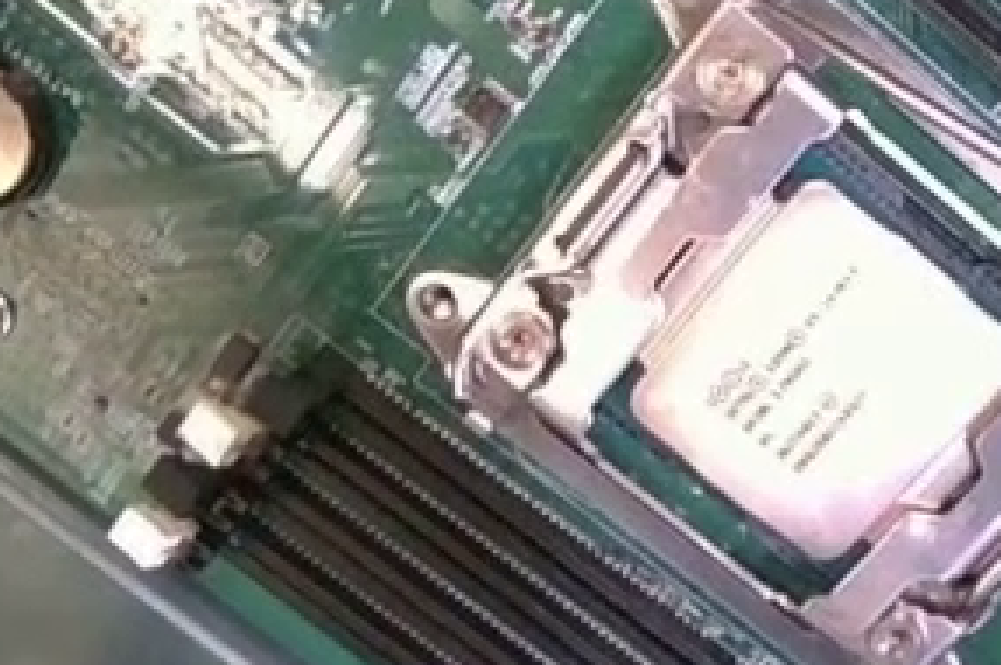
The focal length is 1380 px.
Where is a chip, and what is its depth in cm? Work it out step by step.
Position in the image: (834, 365)
Endpoints: (718, 489), (930, 261)
Span in the image = sqrt((930 - 718)**2 + (489 - 261)**2) = 311 px
Physical span ~ 4.3 cm
Distance = focal length * physical span / span in the image = 1380 * 4.3 / 311 = 19.1 cm
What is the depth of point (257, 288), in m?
0.200
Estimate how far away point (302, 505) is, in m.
0.205
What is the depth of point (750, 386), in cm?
18.9
